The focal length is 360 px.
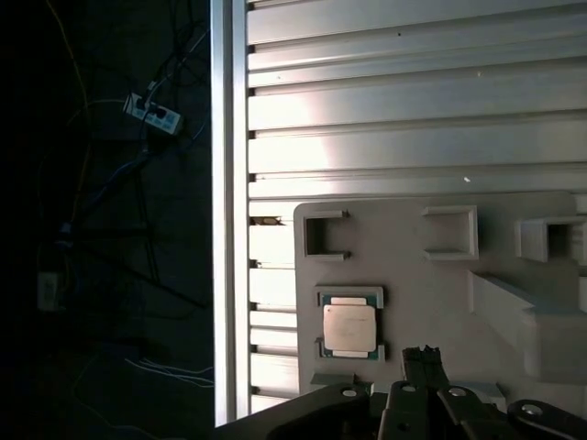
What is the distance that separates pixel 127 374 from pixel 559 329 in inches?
64.48

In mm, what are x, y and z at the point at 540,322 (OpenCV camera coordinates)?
(103, 39, 149)

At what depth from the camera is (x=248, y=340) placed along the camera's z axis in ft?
1.085

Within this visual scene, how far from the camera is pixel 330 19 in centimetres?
31.1

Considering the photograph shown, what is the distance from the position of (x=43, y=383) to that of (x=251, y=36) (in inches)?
73.24

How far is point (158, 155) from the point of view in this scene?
1425mm

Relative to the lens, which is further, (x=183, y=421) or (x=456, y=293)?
(x=183, y=421)

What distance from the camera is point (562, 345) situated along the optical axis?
0.483 feet

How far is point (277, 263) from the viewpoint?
0.327 metres

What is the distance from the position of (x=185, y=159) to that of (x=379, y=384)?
1261mm

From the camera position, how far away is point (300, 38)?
0.317 m

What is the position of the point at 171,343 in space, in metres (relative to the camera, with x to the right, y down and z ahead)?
(-0.476, 0.457, 1.423)

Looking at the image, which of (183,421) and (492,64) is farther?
(183,421)

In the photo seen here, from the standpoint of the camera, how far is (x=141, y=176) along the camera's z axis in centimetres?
144.4

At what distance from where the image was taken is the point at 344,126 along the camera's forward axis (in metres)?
0.309

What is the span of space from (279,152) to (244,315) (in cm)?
15.1

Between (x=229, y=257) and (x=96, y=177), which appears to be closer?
(x=229, y=257)

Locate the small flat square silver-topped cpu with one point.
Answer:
(348,327)
